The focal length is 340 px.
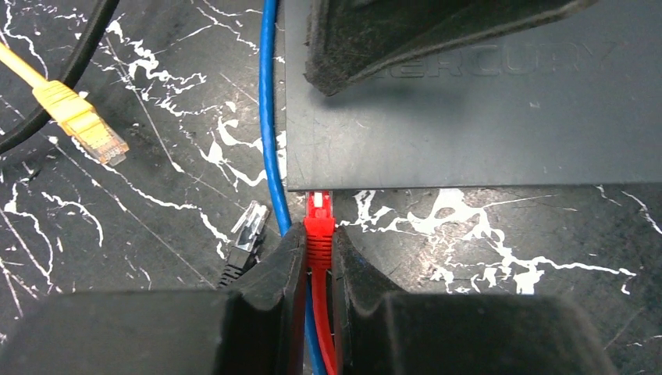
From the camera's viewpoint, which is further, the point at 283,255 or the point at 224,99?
the point at 224,99

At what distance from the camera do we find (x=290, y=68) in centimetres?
16.1

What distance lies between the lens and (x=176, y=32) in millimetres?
164

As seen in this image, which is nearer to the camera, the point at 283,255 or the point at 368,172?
the point at 283,255

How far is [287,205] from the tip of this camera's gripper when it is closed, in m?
0.02

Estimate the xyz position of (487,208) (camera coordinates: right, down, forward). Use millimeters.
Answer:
(75, 8, 155)

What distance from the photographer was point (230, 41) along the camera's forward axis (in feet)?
0.53

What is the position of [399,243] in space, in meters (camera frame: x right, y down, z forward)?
(0.034, 0.024, 0.156)

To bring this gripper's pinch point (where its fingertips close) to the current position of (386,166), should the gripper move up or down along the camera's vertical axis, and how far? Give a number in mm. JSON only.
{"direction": "up", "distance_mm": 29}

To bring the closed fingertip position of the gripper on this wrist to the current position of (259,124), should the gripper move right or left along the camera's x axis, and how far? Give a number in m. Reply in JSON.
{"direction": "left", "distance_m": 0.029}

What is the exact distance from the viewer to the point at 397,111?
0.517 feet

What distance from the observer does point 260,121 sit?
0.16 metres

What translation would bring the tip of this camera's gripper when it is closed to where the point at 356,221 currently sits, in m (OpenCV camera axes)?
(0.017, -0.003, 0.008)

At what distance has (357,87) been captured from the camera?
159mm

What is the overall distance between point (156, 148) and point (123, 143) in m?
0.03

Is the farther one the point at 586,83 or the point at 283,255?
the point at 586,83

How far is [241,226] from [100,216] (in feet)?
0.24

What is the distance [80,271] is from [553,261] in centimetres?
22.5

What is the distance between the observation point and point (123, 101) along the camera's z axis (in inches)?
6.49

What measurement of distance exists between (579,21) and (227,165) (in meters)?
0.18

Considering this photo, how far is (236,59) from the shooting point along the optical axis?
16.2 cm

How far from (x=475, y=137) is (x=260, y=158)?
10.1 cm

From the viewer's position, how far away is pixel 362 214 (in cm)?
15.7

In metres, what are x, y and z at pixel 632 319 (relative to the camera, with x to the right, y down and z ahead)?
(0.138, 0.058, 0.150)

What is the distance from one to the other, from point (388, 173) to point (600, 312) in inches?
4.50
